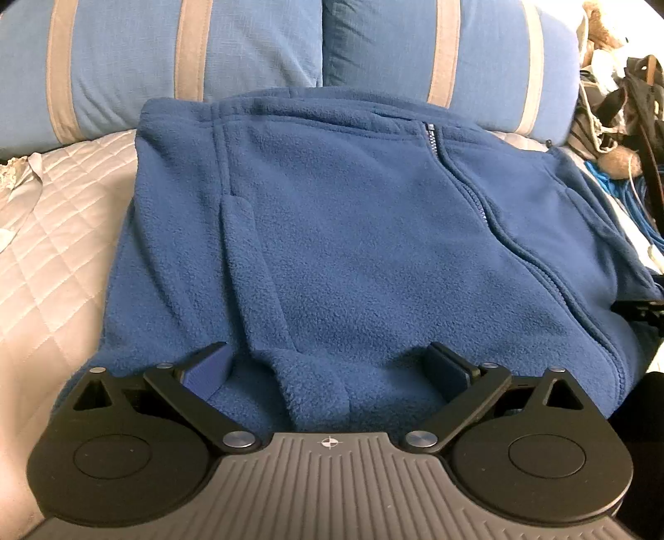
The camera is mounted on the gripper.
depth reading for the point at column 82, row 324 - 0.16m
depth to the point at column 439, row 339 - 0.15m
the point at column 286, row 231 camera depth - 0.18m
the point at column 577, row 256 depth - 0.22m
